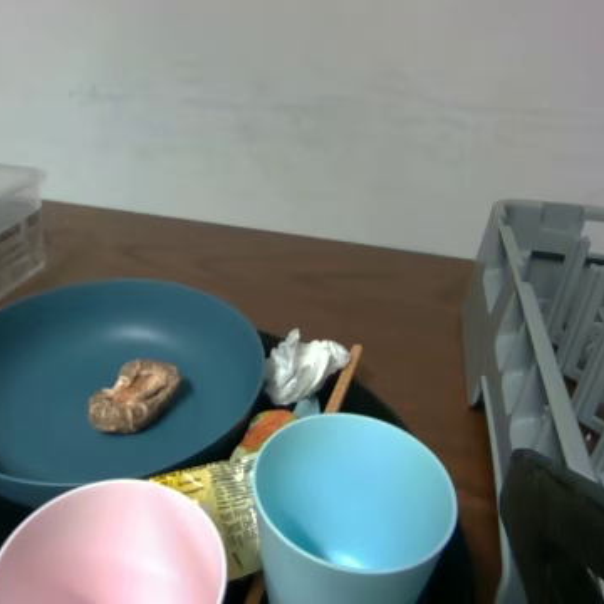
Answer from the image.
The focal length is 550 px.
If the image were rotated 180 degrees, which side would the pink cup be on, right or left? right
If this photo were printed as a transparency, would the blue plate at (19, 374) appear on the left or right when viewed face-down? right
